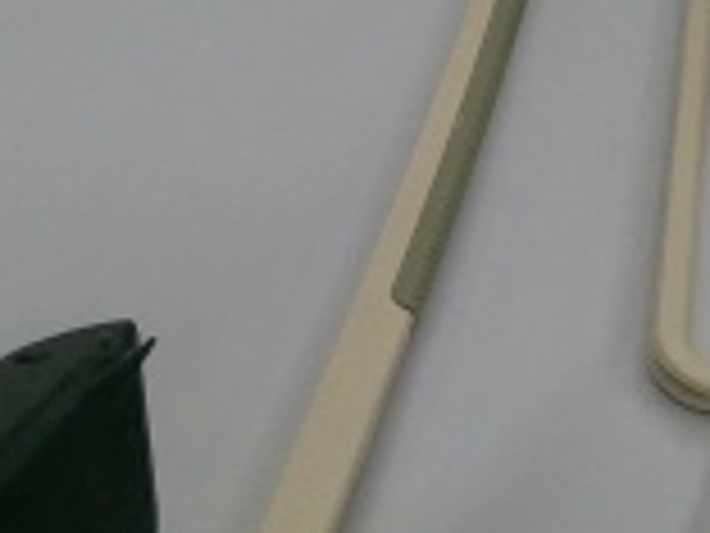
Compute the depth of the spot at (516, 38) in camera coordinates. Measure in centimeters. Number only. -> 25
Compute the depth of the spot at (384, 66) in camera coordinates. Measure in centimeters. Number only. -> 24
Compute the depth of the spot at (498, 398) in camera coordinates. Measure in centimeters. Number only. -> 17
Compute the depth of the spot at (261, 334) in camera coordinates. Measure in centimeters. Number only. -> 18
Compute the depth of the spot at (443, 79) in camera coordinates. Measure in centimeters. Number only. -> 23
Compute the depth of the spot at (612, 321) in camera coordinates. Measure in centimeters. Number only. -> 19
